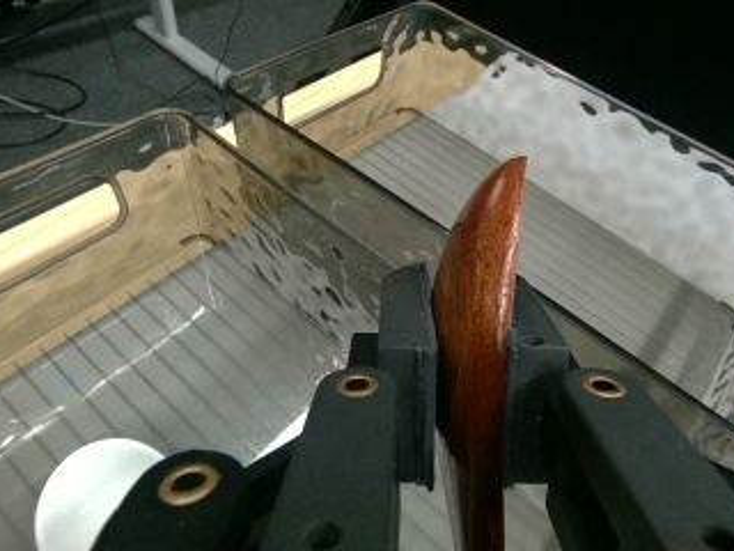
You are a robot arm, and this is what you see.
* **farther item, the wooden spoon at [480, 334] vs the surface at [56, 400]:** surface at [56, 400]
* **farther item, the surface at [26, 198] vs the surface at [3, 125]:** surface at [3, 125]
* **farther item, the surface at [459, 196] vs the surface at [193, 311]:** surface at [459, 196]
* **farther item, the surface at [118, 338] vs the surface at [404, 111]:** surface at [404, 111]
* **range the surface at [118, 338] to the wooden spoon at [480, 334] (centimetres):** 19.8
* **d(the surface at [193, 311], the surface at [56, 400]) (centimetres):** 6.3
* **distance from the surface at [404, 111] to the surface at [26, 198] (centimetres):** 23.8
